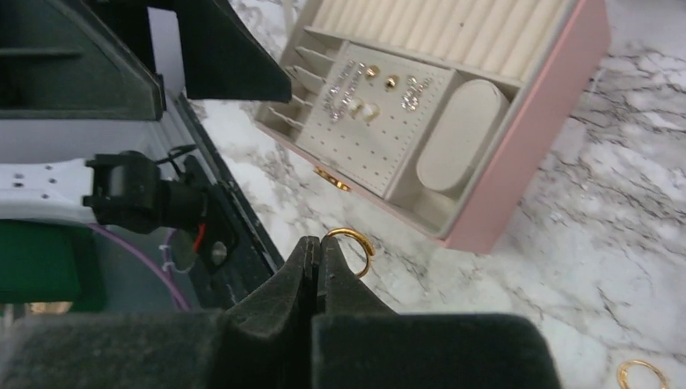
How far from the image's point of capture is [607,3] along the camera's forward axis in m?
0.268

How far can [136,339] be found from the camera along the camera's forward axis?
0.104ft

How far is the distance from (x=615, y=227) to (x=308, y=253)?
0.730 ft

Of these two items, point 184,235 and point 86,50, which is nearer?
point 86,50

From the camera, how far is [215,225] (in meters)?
0.512

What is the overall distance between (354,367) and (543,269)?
0.274 m

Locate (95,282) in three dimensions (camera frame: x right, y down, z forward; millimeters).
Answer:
(-472, 167, 711)

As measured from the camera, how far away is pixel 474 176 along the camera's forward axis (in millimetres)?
219

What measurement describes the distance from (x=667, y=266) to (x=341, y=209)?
25.3 cm

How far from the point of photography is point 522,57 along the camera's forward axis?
230mm

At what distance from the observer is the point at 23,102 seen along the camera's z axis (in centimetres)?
14.7

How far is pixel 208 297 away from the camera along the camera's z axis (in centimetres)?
49.8

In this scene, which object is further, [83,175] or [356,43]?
[83,175]

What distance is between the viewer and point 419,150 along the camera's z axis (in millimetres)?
256

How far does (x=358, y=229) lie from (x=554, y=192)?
0.562 feet

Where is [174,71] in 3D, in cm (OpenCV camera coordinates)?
(-29.8, -21.7, 66.5)

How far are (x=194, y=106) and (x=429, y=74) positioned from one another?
18.66 inches

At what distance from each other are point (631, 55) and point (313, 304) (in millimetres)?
286

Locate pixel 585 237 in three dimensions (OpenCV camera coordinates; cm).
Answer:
(15.9, 2.8, 25.2)

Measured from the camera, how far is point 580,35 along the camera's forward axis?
22.1 centimetres

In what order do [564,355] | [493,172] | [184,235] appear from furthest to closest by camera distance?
[184,235], [564,355], [493,172]

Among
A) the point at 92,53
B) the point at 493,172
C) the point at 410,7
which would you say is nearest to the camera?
the point at 92,53

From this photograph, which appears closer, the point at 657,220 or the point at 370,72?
the point at 657,220
